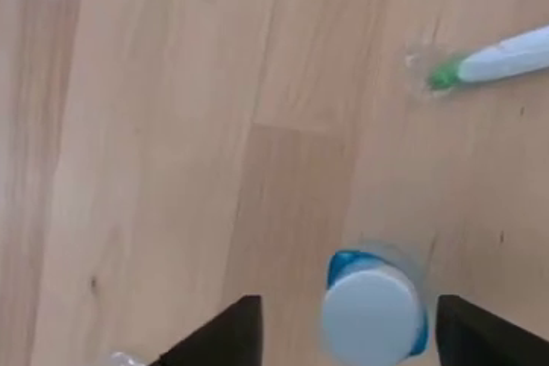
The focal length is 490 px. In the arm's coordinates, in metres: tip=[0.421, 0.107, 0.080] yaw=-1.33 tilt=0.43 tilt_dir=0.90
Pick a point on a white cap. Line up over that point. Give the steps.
White cap: at (373, 312)
Going straight down, the gripper lands at: (361, 311)
Gap right in the picture ≈ 0.002 m
Gap up in the picture ≈ 0.000 m
Picture right, in the arm's axes = (cos(yaw), sin(yaw)) = (cos(-1.33), sin(-1.33)) = (0.238, -0.971)
Picture up, in the arm's axes = (-sin(yaw), cos(yaw)) = (0.971, 0.238)
Move = gap right × picture right + gap up × picture up = 0.002 × (0.238, -0.971) + 0.000 × (0.971, 0.238) = (0.000, -0.002) m
Target = tip + move = (0.421, 0.107) + (0.000, -0.002) = (0.421, 0.105) m
Length of the move = √(0.000² + (-0.002)²) = 0.002 m
Already lined up (within 0.02 m)? 0.002 < 0.02, so yes
